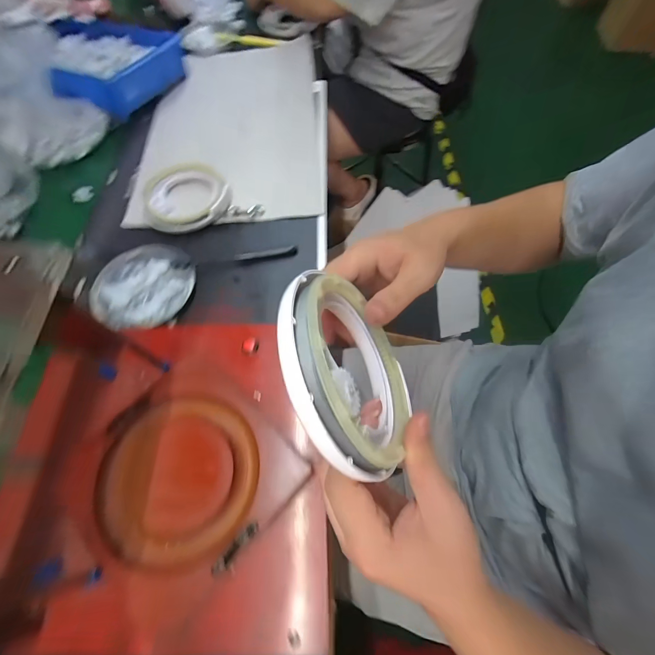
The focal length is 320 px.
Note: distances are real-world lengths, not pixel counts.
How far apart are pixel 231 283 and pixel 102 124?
1.492 ft

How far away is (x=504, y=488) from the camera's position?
358 mm

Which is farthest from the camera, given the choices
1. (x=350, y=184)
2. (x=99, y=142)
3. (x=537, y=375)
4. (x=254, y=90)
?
(x=350, y=184)

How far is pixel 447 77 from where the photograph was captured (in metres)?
0.838

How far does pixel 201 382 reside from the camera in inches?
12.02

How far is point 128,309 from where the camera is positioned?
413mm

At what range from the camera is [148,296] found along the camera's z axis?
422 millimetres

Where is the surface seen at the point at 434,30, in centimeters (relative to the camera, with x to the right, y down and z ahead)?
(24.3, -67.3, 71.4)

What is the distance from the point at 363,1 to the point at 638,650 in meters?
0.947

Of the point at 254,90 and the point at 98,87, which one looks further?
the point at 254,90

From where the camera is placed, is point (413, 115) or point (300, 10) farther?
point (413, 115)

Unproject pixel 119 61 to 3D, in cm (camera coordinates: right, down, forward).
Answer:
(-40.1, -51.5, 61.0)

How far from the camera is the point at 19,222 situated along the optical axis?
1.636 feet

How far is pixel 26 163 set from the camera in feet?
1.710

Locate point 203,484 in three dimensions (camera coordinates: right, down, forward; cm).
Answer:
(-10.2, 12.9, 26.0)

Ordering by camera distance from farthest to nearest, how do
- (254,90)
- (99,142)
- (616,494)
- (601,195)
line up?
(254,90) > (99,142) > (601,195) > (616,494)

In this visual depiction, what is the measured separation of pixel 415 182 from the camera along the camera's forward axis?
1392mm

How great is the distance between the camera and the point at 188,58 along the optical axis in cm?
69.0

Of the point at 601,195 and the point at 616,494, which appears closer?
the point at 616,494

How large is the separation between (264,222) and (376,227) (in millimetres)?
624

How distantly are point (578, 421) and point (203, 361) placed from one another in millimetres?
353

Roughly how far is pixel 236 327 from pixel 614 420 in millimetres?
350

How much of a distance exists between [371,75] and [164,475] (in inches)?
38.54
